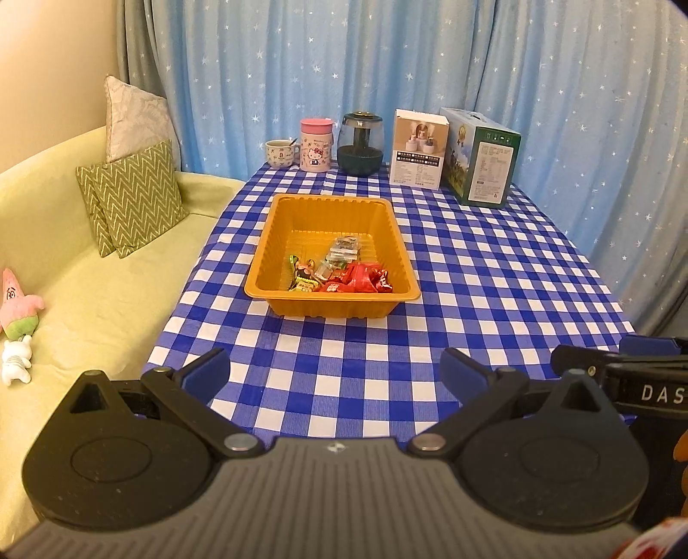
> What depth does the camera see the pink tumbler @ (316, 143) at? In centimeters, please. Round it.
It's 80 cm away.
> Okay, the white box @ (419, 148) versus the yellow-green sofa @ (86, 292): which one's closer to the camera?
The white box is closest.
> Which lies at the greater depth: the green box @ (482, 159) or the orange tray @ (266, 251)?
The green box is more distant.
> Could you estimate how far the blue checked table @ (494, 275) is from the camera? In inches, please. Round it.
Roughly 21 in.
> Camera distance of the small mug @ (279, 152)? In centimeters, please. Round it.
It's 83 cm away.
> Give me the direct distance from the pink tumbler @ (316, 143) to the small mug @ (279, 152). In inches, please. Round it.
Just about 4 in.
